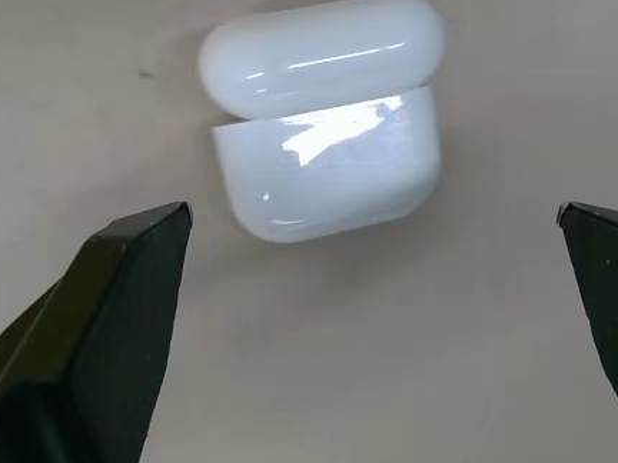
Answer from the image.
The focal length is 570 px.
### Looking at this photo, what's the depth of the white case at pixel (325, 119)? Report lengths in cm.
11.7 cm

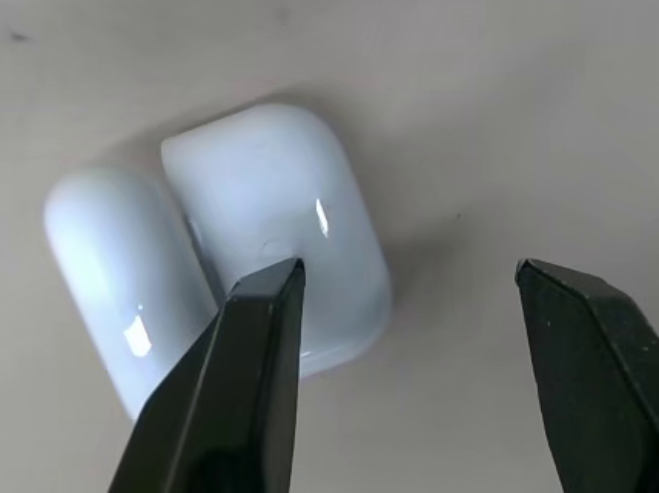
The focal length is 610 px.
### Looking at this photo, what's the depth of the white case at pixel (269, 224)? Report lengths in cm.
11.0 cm

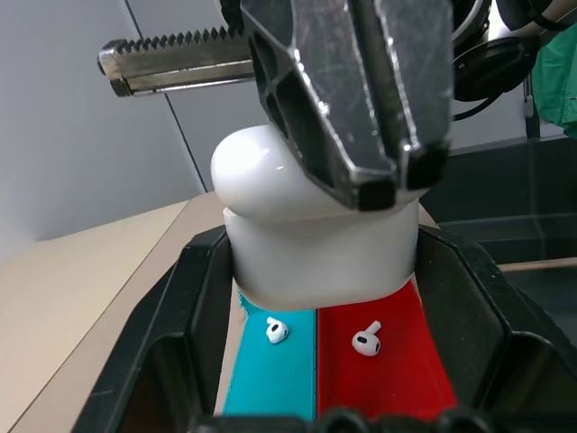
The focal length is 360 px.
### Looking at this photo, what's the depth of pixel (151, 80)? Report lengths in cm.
9.4 cm

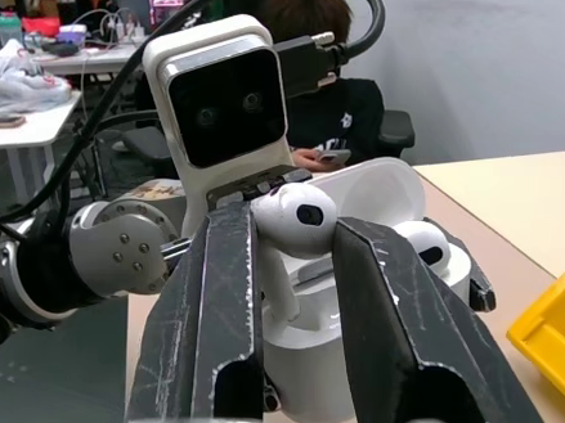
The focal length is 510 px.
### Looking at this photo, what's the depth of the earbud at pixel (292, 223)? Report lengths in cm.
9.6 cm

